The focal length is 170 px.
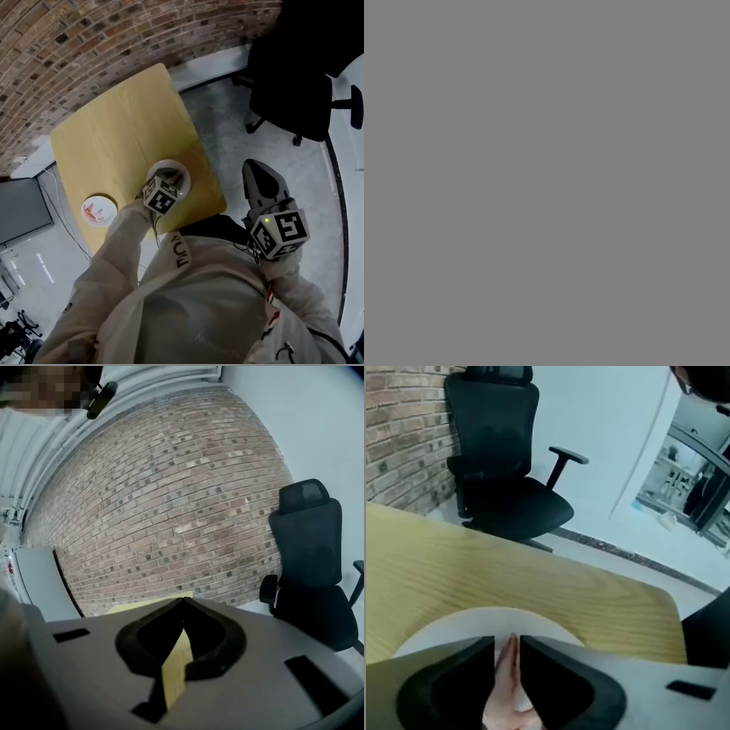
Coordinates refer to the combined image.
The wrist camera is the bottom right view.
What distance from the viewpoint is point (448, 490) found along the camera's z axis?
0.85m

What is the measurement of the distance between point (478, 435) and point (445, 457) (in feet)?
0.69

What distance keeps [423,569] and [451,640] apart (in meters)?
0.08

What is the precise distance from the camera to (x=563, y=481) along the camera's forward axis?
3.776 ft

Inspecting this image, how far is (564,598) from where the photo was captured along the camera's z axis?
0.490 feet

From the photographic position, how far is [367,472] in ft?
1.07

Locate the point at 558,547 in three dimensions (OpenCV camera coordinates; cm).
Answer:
(8.3, -0.4, 132.2)

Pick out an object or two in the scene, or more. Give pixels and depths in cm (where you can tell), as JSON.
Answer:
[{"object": "white plate", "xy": [440, 632], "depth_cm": 8.9}, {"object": "pink shrimp", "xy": [512, 710]}]

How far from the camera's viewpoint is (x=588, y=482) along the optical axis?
3.733 ft

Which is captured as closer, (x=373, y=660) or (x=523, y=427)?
(x=373, y=660)

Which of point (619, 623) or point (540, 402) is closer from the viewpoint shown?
point (619, 623)

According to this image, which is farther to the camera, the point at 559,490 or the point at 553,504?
the point at 559,490

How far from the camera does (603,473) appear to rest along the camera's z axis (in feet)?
3.56

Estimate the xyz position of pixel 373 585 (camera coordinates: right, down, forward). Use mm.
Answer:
(-153, 34, 98)

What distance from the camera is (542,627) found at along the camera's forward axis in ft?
0.38

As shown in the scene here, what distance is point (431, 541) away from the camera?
5.92 inches

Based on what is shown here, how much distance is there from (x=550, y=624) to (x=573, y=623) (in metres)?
0.03

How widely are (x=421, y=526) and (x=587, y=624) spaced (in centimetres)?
20.5
